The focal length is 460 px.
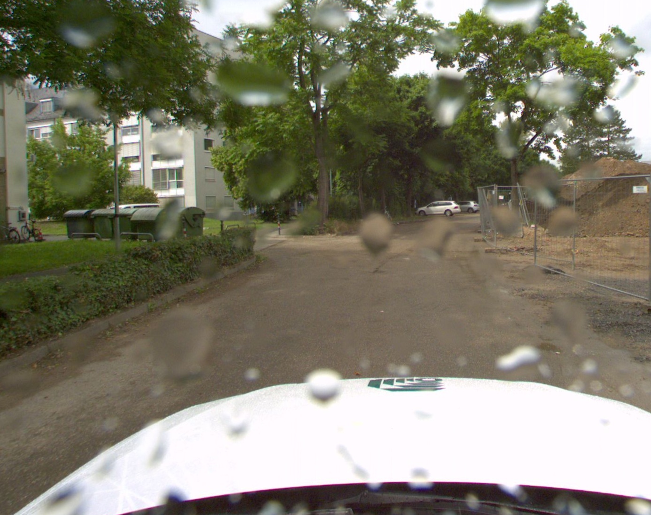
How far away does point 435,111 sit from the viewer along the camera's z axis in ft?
97.6

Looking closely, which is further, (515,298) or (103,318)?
(515,298)

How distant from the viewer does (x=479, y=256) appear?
1203 cm

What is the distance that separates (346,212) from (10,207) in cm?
1549

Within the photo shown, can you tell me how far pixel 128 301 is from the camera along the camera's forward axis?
22.7 ft

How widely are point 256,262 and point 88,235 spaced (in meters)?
12.0

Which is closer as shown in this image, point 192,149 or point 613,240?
point 613,240

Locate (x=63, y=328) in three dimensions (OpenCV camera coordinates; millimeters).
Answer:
(-2791, 732, 5658)

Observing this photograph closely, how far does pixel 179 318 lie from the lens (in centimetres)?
672

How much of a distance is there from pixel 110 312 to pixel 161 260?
1.56 meters

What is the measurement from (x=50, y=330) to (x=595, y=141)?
267ft

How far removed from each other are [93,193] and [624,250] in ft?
126

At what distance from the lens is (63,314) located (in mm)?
5705

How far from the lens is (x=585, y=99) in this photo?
15.7 metres

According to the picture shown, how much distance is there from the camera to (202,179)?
50700mm

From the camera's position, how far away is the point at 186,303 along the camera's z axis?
7.60m

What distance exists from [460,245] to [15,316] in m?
12.6

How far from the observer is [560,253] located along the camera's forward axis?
11.7 m

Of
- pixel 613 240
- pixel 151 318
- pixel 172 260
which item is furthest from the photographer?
pixel 613 240

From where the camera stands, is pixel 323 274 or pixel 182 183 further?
pixel 182 183

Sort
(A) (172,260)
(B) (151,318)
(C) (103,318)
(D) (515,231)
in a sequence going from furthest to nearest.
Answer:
(D) (515,231), (A) (172,260), (B) (151,318), (C) (103,318)

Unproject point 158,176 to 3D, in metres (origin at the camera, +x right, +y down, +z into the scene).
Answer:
(-17.47, -8.73, 52.03)

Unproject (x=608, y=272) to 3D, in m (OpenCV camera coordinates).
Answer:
(6.19, 0.36, 9.15)
